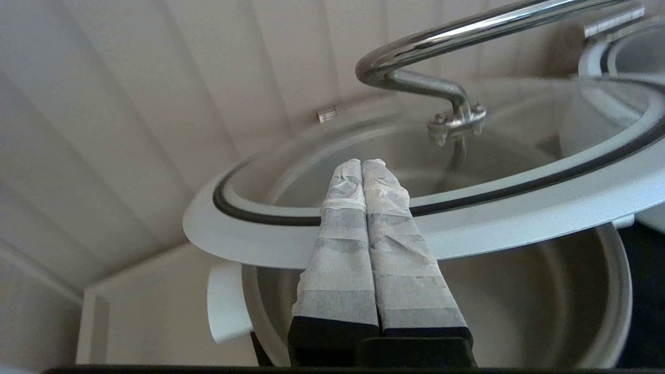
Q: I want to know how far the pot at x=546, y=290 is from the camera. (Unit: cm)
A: 33.0 centimetres
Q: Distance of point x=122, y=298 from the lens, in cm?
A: 45.9 centimetres
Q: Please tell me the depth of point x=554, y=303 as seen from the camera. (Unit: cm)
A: 31.9 centimetres
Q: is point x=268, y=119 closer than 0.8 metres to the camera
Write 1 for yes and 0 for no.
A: 1
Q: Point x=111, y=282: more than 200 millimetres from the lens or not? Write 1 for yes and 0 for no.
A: 1
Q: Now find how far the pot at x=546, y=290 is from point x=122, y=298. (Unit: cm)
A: 51.5 centimetres
